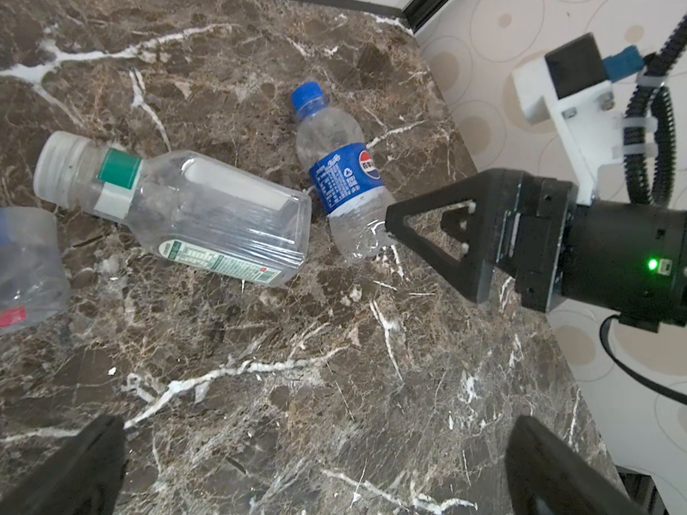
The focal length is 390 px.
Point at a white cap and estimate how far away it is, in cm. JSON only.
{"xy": [57, 165], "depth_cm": 21.4}
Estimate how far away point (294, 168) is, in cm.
36.1
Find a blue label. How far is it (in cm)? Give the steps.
Pixel: (344, 174)
Edges: (317, 189), (372, 161)
Span in the image = sqrt((372 - 317)^2 + (189 - 161)^2) = 62 px
True span: about 5.2 cm
Depth = focal length * true span / span in the image = 390 * 5.2 / 62 = 32.7 cm
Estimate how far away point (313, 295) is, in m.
0.325
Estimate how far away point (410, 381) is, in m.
0.353
